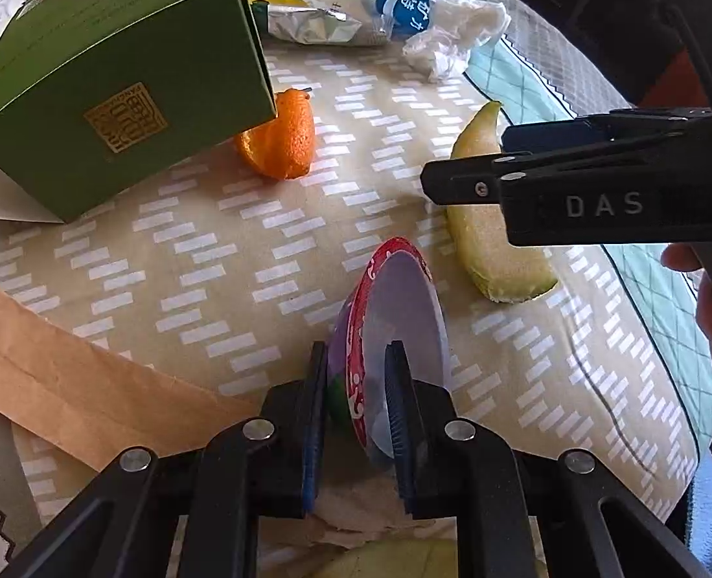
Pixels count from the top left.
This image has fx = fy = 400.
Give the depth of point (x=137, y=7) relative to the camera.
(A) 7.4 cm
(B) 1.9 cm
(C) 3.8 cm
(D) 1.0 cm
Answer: (A) 7.4 cm
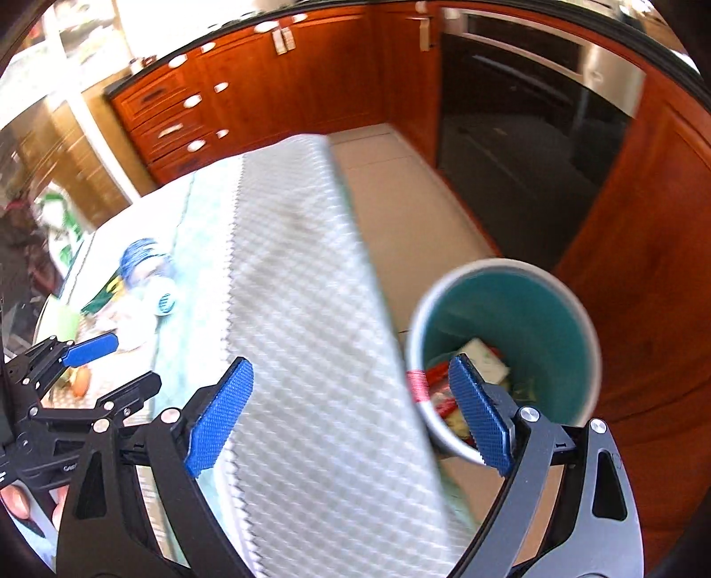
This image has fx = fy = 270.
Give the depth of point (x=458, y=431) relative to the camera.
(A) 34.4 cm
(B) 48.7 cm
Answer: (A) 34.4 cm
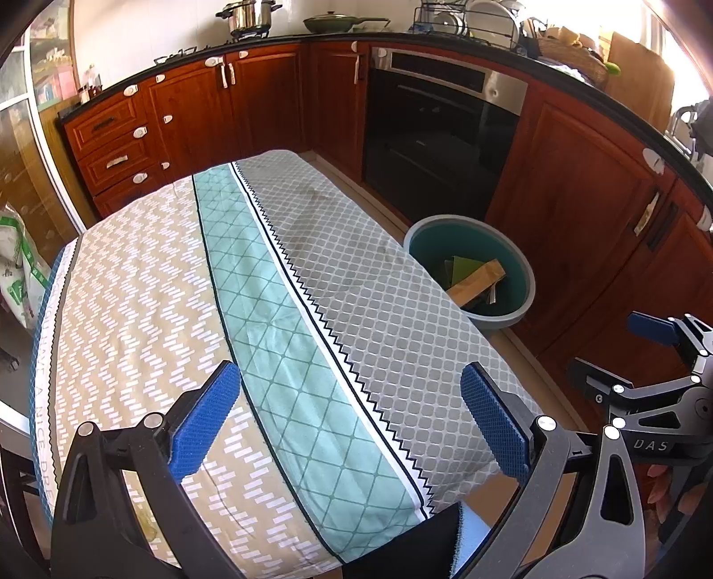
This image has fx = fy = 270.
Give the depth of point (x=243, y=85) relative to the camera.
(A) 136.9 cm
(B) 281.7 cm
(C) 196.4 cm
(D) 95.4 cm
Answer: (D) 95.4 cm
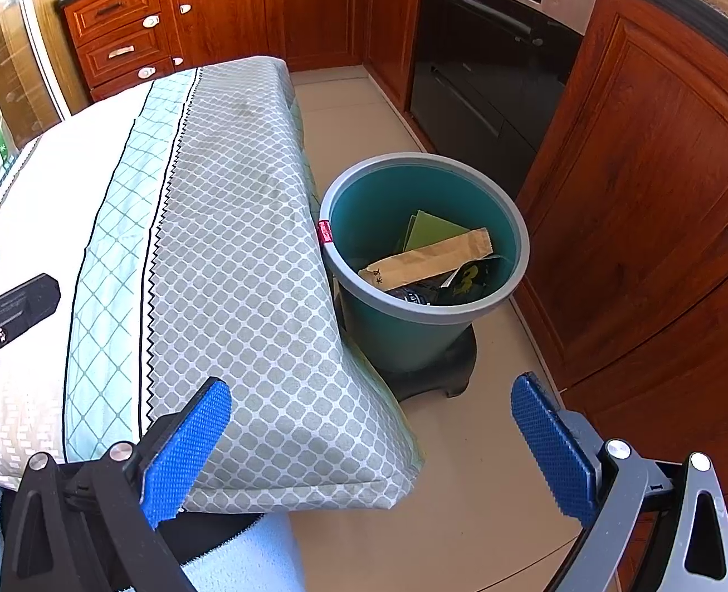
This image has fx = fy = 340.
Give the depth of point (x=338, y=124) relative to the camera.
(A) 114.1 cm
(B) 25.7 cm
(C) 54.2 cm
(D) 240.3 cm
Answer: (A) 114.1 cm
